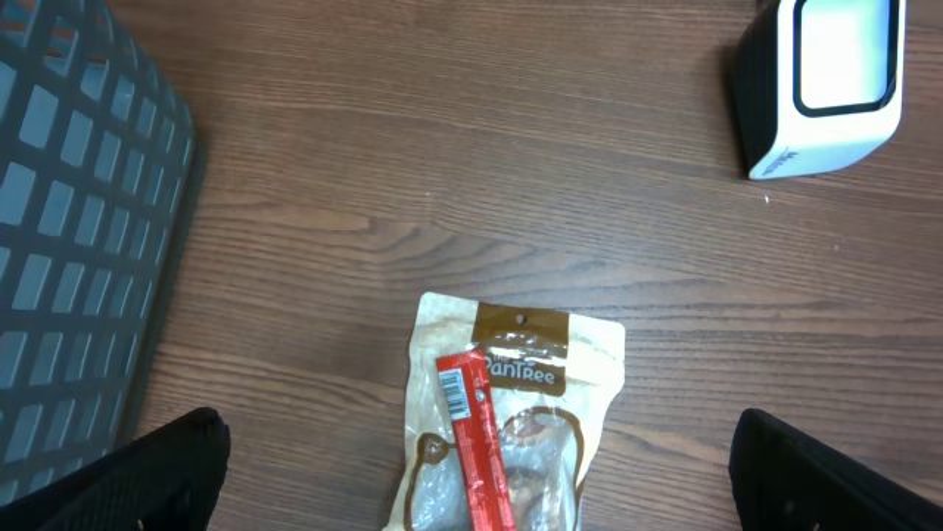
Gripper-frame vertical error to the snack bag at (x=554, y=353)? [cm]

Down: 13.3cm.

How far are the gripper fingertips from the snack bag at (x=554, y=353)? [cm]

25.4cm.

